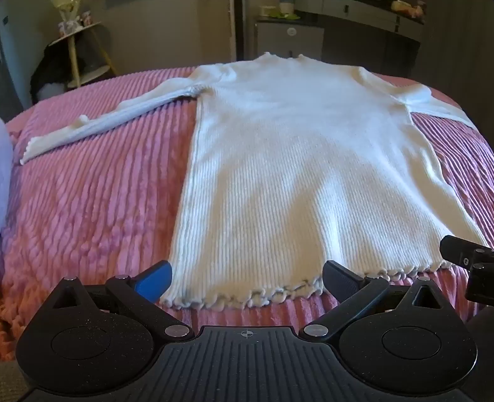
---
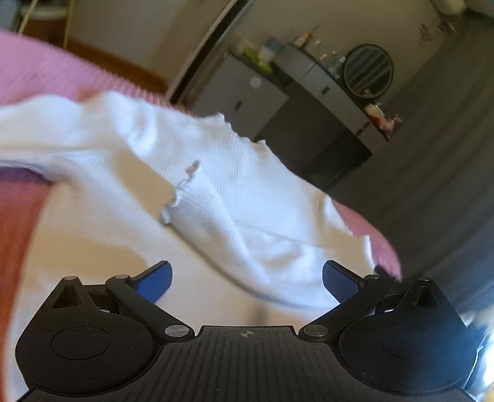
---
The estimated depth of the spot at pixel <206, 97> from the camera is 114.0 cm.
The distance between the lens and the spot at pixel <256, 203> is 28.4 cm.
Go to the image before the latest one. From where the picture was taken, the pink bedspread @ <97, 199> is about 21.6 cm away.
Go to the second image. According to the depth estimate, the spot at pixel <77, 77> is 23.9 cm from the camera.
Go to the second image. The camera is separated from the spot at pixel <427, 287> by 7.2 cm.
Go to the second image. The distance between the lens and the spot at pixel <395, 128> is 137.2 cm.
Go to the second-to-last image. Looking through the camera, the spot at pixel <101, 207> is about 20.9 cm away.
